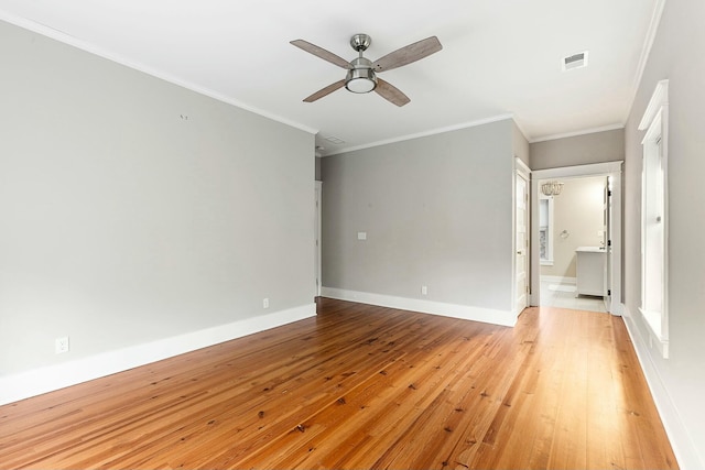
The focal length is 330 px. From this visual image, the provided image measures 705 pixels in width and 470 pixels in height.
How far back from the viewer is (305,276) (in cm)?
478

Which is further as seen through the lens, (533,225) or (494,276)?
(533,225)

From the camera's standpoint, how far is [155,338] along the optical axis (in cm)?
316

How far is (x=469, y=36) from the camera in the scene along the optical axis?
2584mm

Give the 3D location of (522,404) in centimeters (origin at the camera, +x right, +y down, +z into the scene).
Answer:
(124, 123, 236)

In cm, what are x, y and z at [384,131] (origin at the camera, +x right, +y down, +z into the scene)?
(51, -161, 505)

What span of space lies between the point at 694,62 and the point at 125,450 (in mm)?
3617

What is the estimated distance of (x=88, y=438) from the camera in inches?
77.9

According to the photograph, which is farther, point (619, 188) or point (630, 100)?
point (619, 188)

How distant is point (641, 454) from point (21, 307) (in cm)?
418

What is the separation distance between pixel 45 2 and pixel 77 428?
2890mm

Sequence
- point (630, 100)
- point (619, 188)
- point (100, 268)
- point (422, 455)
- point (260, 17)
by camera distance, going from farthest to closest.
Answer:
point (619, 188) → point (630, 100) → point (100, 268) → point (260, 17) → point (422, 455)

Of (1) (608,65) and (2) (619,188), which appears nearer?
(1) (608,65)

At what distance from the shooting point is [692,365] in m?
1.59

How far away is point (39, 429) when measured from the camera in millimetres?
2062

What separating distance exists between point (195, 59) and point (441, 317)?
4.34 m

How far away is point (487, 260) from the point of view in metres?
4.53

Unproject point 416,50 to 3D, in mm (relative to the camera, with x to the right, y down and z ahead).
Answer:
(447, -1284, 2256)

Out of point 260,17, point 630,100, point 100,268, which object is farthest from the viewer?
point 630,100

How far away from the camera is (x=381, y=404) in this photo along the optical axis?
236 centimetres

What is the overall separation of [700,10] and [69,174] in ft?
13.5

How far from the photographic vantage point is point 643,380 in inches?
108

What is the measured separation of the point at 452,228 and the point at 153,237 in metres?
3.81
